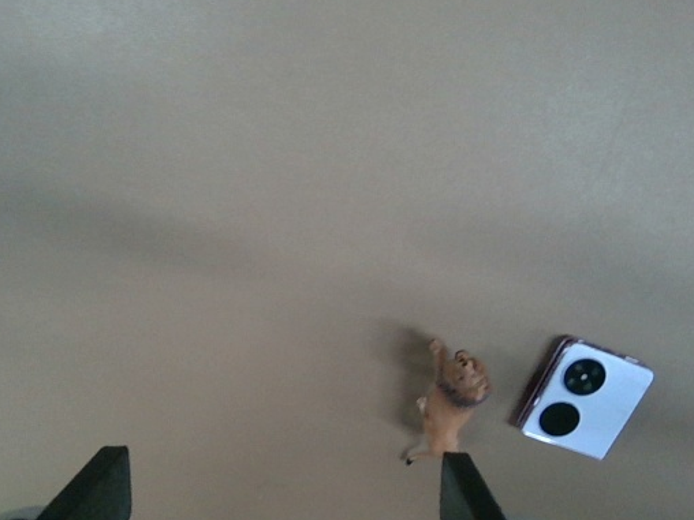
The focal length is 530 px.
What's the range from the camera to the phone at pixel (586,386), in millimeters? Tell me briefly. Estimated at 400 millimeters.
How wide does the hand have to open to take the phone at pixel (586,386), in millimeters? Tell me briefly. That'd be about 78 millimeters.
